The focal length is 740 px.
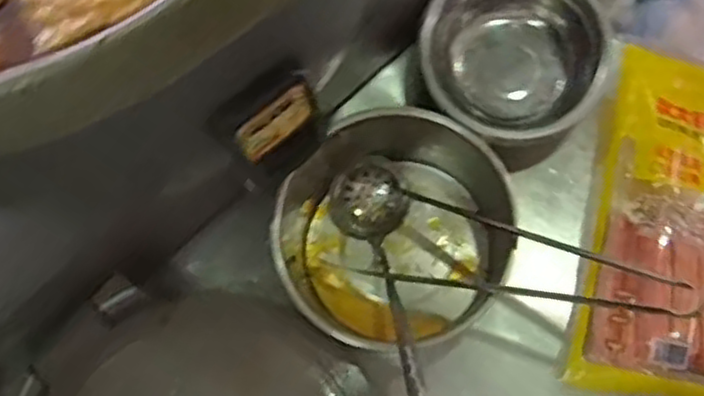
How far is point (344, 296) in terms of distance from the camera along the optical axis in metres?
0.668

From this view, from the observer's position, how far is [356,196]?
67.8 cm

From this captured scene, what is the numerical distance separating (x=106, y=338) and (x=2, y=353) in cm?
9.6

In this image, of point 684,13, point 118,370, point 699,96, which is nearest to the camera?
point 118,370

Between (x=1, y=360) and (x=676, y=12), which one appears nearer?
(x=1, y=360)

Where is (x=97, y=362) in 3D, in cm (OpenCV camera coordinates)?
(-19.4, 12.7, 58.2)

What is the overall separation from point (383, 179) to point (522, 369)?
210 mm

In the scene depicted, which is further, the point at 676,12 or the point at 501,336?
the point at 676,12

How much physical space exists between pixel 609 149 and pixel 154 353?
1.356ft

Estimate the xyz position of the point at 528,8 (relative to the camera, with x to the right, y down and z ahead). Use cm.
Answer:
(15.9, -16.9, 66.1)

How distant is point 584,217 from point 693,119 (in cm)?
12.8

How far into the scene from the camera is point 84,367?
582 millimetres

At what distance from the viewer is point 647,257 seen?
0.619 meters

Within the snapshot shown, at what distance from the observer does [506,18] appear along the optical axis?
669mm

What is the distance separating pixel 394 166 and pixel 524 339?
0.642ft

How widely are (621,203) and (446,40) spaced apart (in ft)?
0.684

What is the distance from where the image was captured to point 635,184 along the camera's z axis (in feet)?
2.058

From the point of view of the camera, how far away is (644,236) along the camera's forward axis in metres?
0.618

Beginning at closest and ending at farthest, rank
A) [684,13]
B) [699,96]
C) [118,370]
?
[118,370], [699,96], [684,13]

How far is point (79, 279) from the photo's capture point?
627 mm

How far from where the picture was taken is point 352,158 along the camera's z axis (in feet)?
2.266

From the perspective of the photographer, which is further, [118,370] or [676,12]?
[676,12]

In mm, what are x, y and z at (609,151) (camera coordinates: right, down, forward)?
(225, -41, 636)
